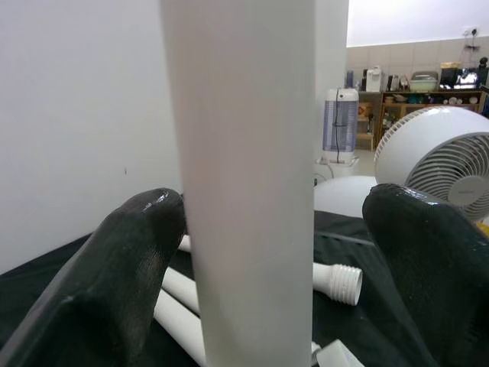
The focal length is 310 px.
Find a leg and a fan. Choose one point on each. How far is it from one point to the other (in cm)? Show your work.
Leg: at (244, 192), depth ≈ 7.4 cm
Fan: at (435, 153), depth ≈ 47.9 cm
Offset in the image plane ≈ 29.6 cm
Depth offset = 47.9 - 7.4 = 40.5 cm
Total distance = sqrt(offset in the image plane^2 + depth offset^2) = sqrt(29.6^2 + 40.5^2) = 50.2 cm
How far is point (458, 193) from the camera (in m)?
0.516
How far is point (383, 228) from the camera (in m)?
0.086
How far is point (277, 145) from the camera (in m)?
0.073
